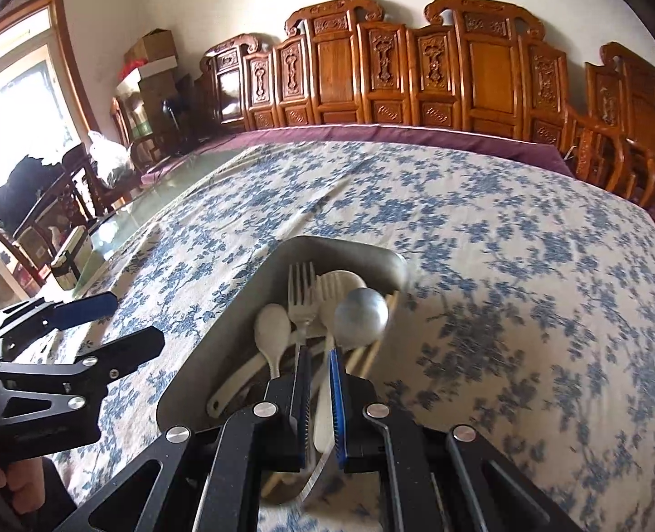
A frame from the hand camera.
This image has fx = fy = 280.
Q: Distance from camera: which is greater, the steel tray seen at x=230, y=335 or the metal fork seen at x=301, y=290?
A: the metal fork
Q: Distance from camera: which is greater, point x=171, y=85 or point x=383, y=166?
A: point x=171, y=85
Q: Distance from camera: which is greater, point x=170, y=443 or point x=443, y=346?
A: point x=443, y=346
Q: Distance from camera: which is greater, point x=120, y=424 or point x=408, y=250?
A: point x=408, y=250
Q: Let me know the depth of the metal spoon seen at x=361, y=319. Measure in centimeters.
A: around 21.3 cm
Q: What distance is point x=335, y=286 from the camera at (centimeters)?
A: around 24.1 cm
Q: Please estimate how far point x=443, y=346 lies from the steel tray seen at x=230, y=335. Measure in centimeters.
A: around 17.7 cm
